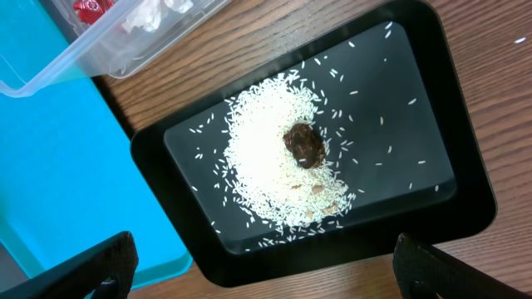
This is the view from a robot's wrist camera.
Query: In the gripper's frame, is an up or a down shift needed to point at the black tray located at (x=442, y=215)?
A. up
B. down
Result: B.
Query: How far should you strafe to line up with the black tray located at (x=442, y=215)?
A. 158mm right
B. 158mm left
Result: A.
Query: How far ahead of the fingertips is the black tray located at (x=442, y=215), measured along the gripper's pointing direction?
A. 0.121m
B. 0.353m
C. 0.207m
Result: A.
